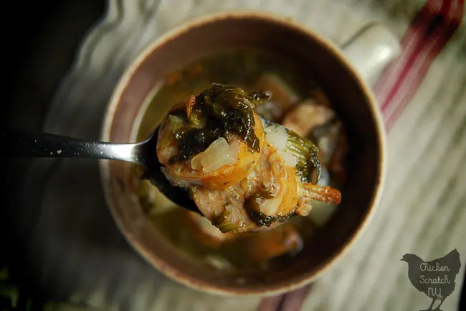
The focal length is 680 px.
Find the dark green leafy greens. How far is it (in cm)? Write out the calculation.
Pixel: (216, 119)
Edges: (175, 138), (267, 95)
Apparent span = sqrt((267 - 175)^2 + (138 - 95)^2) = 102 px
Real span: about 3.4 cm
Distance from the camera = focal length * real span / apparent span = 680 * 3.4 / 102 = 22.7 cm
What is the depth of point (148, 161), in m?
0.251
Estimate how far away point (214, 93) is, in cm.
22.9
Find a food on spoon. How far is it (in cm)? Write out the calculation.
Pixel: (239, 161)
Edges: (167, 116), (339, 202)
Apparent span = sqrt((339 - 167)^2 + (202 - 116)^2) = 192 px
Real span: about 6.5 cm
Distance from the camera = focal length * real span / apparent span = 680 * 6.5 / 192 = 23.0 cm
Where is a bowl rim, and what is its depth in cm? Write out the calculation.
Pixel: (282, 23)
Edges: (183, 23), (310, 281)
Apparent span = sqrt((310 - 183)^2 + (281 - 23)^2) = 288 px
Real span: about 11.2 cm
Distance from the camera = focal length * real span / apparent span = 680 * 11.2 / 288 = 26.4 cm
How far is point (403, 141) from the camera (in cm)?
30.8
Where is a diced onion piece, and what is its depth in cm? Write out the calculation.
Pixel: (214, 156)
Edges: (191, 166), (236, 152)
Apparent span = sqrt((236 - 191)^2 + (166 - 152)^2) = 47 px
Real span: about 1.5 cm
Distance from the camera = focal length * real span / apparent span = 680 * 1.5 / 47 = 21.7 cm
